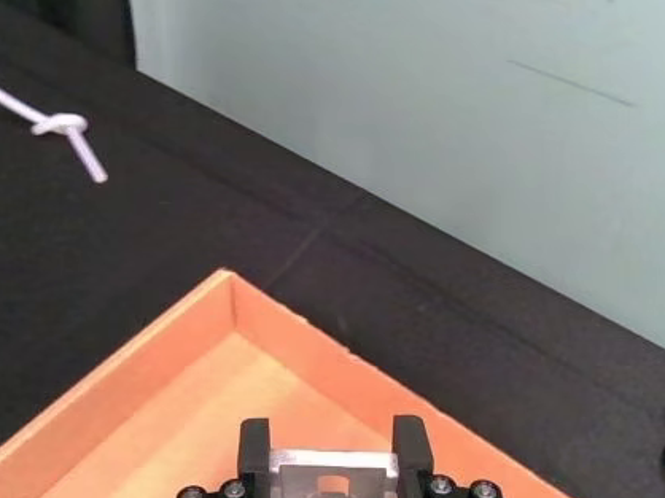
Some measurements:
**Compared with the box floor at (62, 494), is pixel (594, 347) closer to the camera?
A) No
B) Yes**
A) No

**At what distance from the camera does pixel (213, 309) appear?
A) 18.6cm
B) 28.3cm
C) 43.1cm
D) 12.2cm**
B) 28.3cm

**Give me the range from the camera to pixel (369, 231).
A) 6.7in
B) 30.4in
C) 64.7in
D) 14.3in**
D) 14.3in

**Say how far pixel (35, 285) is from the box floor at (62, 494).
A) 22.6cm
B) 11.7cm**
B) 11.7cm

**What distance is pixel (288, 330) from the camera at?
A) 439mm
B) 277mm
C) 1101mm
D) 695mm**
B) 277mm

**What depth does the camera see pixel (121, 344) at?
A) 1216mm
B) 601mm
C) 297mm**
C) 297mm

